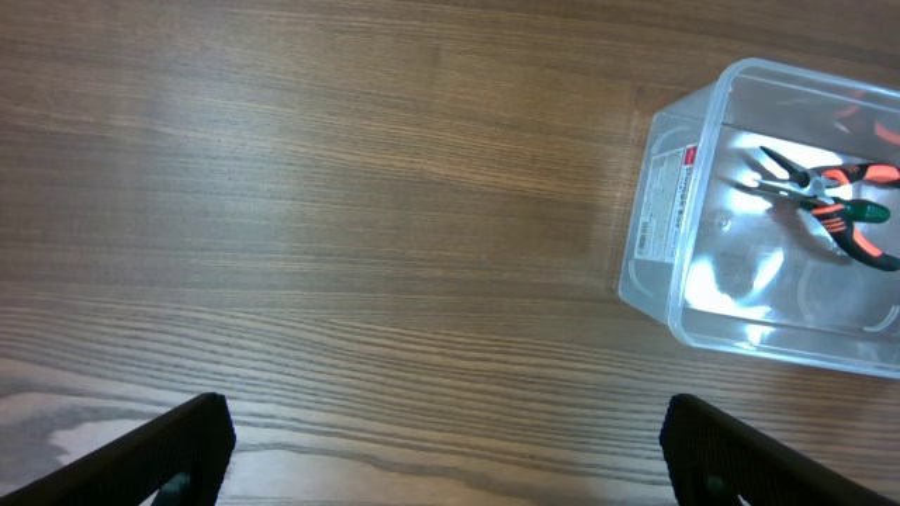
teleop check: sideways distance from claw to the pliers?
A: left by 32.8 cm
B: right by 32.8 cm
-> B
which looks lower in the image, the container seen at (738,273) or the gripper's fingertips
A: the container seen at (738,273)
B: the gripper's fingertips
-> B
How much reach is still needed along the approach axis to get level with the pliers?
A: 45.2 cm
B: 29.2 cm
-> B
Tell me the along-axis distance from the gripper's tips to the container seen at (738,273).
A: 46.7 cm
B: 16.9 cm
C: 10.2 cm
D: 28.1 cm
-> D
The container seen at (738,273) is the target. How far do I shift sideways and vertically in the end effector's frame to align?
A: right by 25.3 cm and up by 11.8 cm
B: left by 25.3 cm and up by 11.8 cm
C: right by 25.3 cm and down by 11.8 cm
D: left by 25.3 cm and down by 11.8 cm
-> C
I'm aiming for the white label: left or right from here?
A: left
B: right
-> B
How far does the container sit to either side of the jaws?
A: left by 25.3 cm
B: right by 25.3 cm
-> B
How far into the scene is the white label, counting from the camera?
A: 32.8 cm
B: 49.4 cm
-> A
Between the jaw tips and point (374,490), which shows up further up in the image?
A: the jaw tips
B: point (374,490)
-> A
